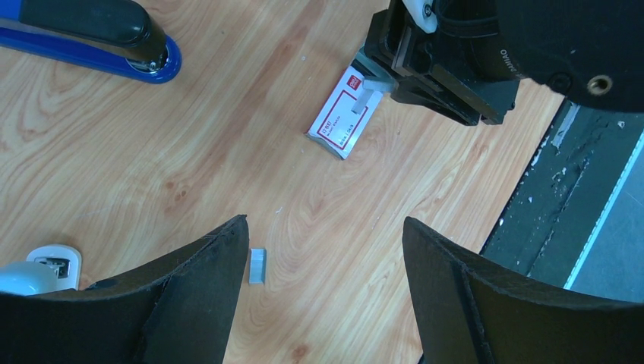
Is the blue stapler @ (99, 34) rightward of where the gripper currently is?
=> nope
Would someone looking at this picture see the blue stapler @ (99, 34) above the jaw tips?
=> yep
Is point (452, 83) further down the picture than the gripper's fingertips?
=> nope
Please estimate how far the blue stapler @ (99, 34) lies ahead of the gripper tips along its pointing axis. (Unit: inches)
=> 3.7 inches
